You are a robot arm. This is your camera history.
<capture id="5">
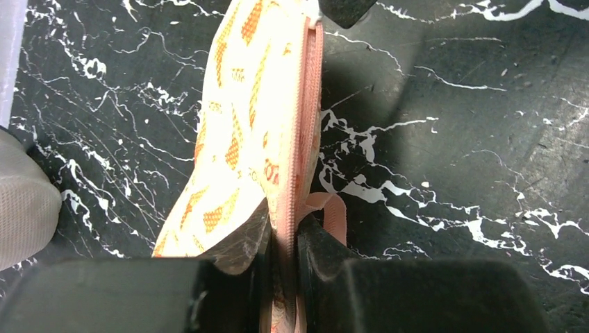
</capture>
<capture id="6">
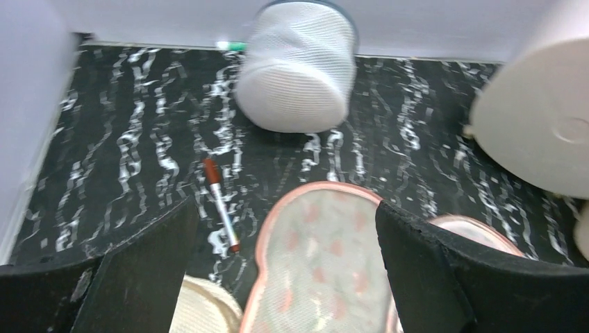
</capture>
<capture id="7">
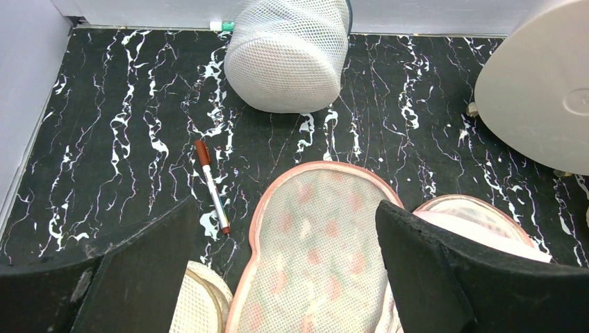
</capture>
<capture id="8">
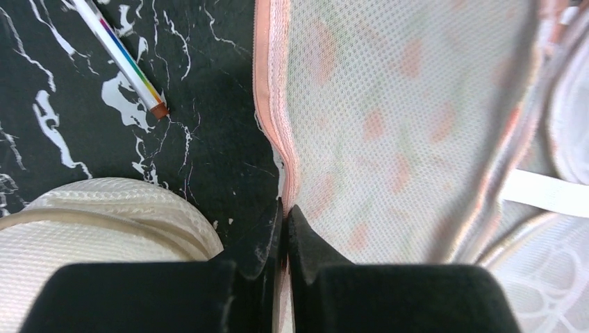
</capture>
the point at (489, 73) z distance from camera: 19.4 centimetres
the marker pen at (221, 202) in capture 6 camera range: 41.4 centimetres
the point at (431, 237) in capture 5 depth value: 19.6 centimetres
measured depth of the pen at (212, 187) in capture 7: 40.1 centimetres
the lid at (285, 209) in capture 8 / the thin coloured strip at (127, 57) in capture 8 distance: 13.5 centimetres
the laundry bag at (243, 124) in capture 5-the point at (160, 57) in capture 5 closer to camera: the laundry bag at (243, 124) in capture 5
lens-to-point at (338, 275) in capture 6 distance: 39.4 centimetres
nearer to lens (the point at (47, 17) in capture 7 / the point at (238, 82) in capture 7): the point at (238, 82) in capture 7
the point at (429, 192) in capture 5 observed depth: 19.5 centimetres
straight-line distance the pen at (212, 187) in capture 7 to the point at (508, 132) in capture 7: 43.2 centimetres
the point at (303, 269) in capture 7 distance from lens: 37.4 centimetres
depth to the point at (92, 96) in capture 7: 45.8 centimetres
